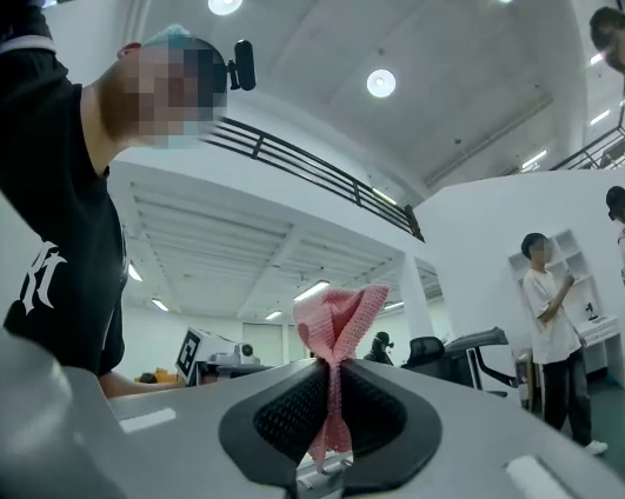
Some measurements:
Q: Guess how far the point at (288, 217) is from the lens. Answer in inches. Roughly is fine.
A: 68 inches
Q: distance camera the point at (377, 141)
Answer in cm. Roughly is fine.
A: 403 centimetres
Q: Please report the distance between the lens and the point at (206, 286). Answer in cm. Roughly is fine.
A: 347 centimetres
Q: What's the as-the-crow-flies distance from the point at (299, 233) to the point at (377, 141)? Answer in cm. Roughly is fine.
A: 366 centimetres
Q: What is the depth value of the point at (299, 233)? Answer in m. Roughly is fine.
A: 2.10 metres
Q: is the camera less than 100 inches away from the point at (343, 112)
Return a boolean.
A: false
